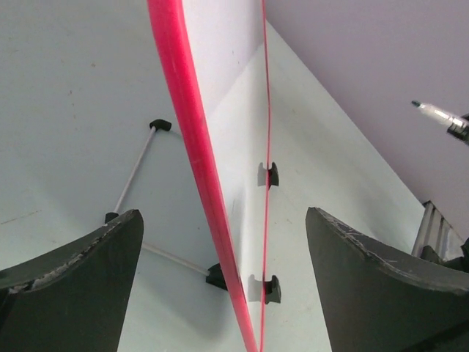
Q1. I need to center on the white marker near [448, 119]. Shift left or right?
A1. Right

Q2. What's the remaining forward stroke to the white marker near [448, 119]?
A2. 10.8 centimeters

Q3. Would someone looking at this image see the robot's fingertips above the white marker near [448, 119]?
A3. No

